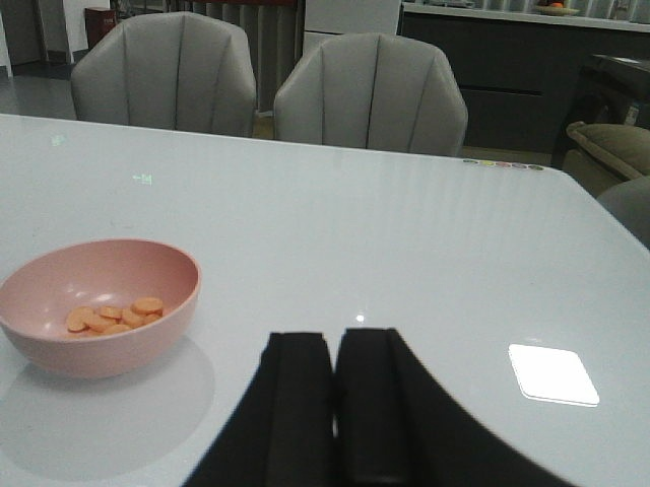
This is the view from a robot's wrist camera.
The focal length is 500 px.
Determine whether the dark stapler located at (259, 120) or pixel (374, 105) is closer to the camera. No dark stapler in view.
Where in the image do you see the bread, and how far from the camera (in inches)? Not in the image.
